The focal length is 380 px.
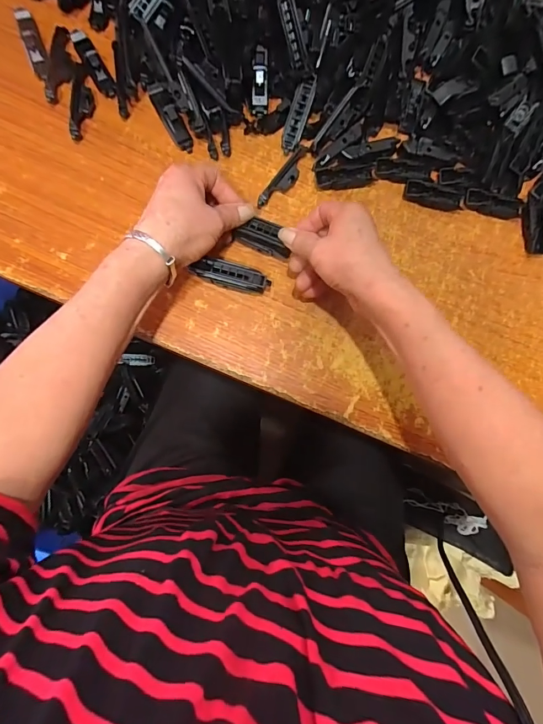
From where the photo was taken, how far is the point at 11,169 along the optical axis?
0.38 metres

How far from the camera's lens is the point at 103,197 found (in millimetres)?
390

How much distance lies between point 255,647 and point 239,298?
0.29 m

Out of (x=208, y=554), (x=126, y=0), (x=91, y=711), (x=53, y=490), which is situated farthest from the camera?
(x=53, y=490)

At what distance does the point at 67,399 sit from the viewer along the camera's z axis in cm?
27.0

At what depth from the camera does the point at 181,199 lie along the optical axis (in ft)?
1.02

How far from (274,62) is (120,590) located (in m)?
0.49

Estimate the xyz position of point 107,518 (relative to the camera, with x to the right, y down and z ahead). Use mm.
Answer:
(-189, 180, 436)

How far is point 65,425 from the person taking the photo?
10.71 inches

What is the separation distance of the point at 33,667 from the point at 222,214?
325mm

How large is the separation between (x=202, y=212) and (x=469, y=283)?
297mm

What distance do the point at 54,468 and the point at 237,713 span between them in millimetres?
192

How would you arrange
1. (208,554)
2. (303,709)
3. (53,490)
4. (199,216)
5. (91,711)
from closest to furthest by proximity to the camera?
(91,711) < (303,709) < (208,554) < (199,216) < (53,490)

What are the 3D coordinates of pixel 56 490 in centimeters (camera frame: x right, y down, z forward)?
(-36.7, 21.9, 64.8)

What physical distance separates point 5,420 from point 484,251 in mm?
476

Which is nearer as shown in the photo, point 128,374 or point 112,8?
point 112,8

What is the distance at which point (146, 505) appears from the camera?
42.2cm

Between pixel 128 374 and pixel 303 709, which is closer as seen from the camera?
pixel 303 709

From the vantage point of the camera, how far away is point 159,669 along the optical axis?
0.18 m

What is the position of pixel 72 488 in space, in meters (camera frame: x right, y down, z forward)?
(-0.343, 0.218, 0.652)

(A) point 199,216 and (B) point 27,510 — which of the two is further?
(A) point 199,216

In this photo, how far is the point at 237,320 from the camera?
39.3cm

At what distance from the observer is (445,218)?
0.43m
